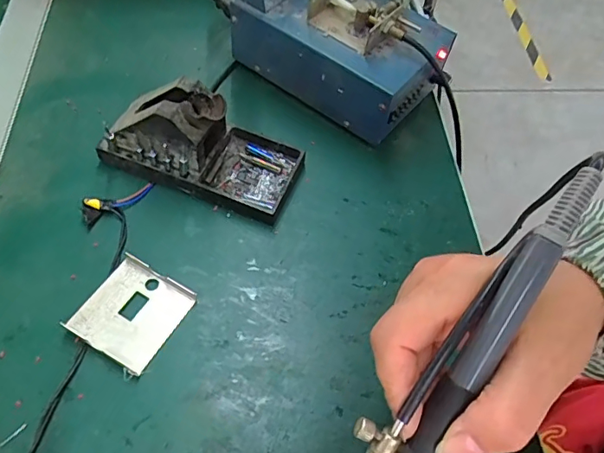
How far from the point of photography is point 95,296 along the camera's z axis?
0.361 m

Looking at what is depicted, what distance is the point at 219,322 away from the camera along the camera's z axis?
364 millimetres

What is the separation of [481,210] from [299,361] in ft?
4.207

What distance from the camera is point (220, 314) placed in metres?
0.368

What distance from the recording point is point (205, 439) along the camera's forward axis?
1.050ft

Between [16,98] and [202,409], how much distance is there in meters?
0.345

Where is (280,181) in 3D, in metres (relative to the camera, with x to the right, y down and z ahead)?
(-0.018, -0.039, 0.426)

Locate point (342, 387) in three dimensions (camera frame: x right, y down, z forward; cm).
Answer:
(2.8, 11.2, 34.5)

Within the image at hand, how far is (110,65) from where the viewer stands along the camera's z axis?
1.682ft

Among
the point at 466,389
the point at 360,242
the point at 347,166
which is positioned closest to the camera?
the point at 466,389

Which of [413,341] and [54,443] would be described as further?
[54,443]

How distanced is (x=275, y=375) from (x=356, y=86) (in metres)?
0.250

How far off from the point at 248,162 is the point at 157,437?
0.231 m

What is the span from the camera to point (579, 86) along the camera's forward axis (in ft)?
6.387

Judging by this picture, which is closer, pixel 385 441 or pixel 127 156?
pixel 385 441

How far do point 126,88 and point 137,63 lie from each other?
0.038m

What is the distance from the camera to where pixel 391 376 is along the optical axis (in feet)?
0.647

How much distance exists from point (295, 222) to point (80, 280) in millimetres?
171

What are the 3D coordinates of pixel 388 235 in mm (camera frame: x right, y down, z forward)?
(72, 8, 418)

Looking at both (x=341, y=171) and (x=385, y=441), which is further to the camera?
(x=341, y=171)

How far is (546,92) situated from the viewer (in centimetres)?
186.0

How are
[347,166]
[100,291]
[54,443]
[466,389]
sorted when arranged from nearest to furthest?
[466,389], [54,443], [100,291], [347,166]

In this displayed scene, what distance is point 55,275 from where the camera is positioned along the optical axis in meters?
0.373
